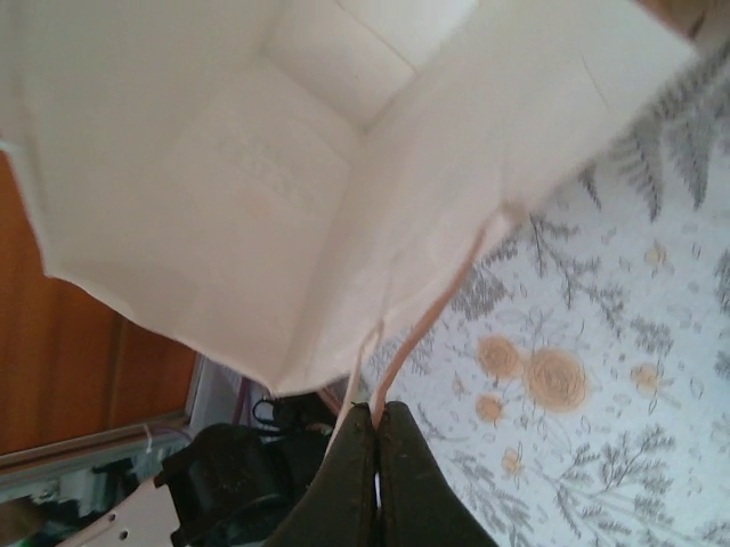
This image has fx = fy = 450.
Q: Compute the depth of the spot at pixel (x=648, y=188) in camera coordinates. Use cm. Round it.
A: 24 centimetres
Q: Assess if the spot at pixel (x=391, y=410) is at a larger distance from the camera than the spot at pixel (x=690, y=266). (yes/no)
A: no
Q: What's the distance from my viewpoint to the spot at pixel (x=603, y=521) (cm)? Round it.
A: 26 centimetres
Q: Quick sanity check: the spot at pixel (x=17, y=416) more than 100 centimetres out from the camera? (yes/no)
A: no
Q: More than 9.6 centimetres between the camera and the spot at pixel (x=665, y=337)? (yes/no)
A: yes
